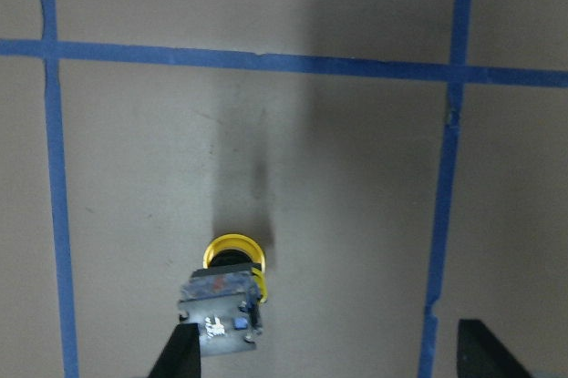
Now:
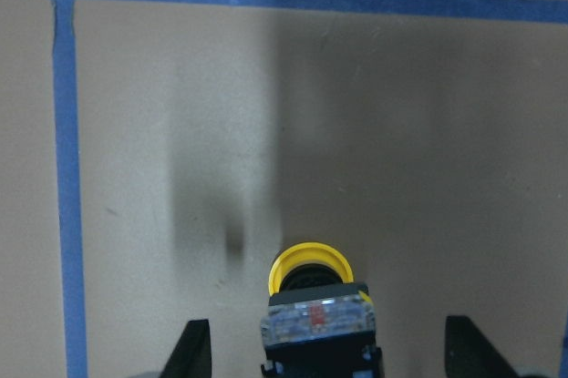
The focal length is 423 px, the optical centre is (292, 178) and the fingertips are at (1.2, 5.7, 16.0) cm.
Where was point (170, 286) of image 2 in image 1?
[133, 264]
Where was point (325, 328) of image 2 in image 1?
[218, 291]
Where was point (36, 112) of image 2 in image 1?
[33, 139]
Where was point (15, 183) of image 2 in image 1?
[19, 189]
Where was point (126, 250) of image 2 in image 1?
[100, 238]
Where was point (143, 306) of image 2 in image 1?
[114, 278]
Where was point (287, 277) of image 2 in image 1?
[213, 258]
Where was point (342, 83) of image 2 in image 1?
[251, 119]
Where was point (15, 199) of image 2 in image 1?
[19, 200]
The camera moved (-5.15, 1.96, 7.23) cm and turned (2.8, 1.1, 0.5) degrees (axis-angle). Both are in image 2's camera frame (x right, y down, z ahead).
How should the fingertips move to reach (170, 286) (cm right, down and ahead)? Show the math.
In image 1: (133, 264)
Lens distortion: small
Without the rotation = (133, 264) rotated by (-2.8, -1.1, -0.5) degrees = (123, 288)
Parallax in x = 123 - 170 = -47 px
Pixels from centre = 123 - 292 = -169 px
Depth = (focal length · move right - pixels from centre · move ahead) / parallax = (423 · (-5.15) - (-169) · 7.23) / (-47) = (-2178.45 - (-1221.87)) / (-47) = -956.58 / (-47) = 20.4 cm
Right of the camera = (x - centre x) · depth / focal length = (170 - 292) · 20.4 / 423 = -5.9 cm
Down from the camera = (y - centre y) · depth / focal length = (286 - 178) · 20.4 / 423 = 5.2 cm
From the fingertips = (right, down, depth) - fingertips = (-5.9, 5.2, 20.4) - (1.2, 5.7, 16.0) = (-7.1, -0.5, 4.4) cm
Would the fingertips close on that exact spot? no
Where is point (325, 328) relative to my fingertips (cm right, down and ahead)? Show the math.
In image 1: (218, 291)
Lens distortion: small
Without the rotation = (218, 291) rotated by (-2.8, -1.1, -0.5) degrees = (210, 315)
Parallax in x = 210 - 325 = -115 px
Pixels from centre = 210 - 292 = -82 px
Depth = (focal length · move right - pixels from centre · move ahead) / parallax = (423 · (-5.15) - (-82) · 7.23) / (-115) = (-2178.45 - (-592.86)) / (-115) = -1585.59 / (-115) = 13.8 cm
Right of the camera = (x - centre x) · depth / focal length = (325 - 292) · 13.8 / 423 = 1.1 cm
Down from the camera = (y - centre y) · depth / focal length = (328 - 178) · 13.8 / 423 = 4.9 cm
From the fingertips = (right, down, depth) - fingertips = (1.1, 4.9, 13.8) - (1.2, 5.7, 16.0) = (-0.1, -0.8, -2.2) cm
Would the fingertips close on that exact spot? maybe
